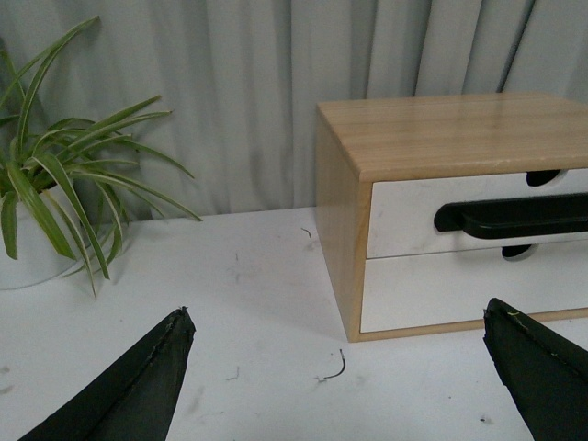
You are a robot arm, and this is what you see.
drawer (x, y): (x=404, y=216)
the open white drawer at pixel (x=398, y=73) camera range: Not in this picture
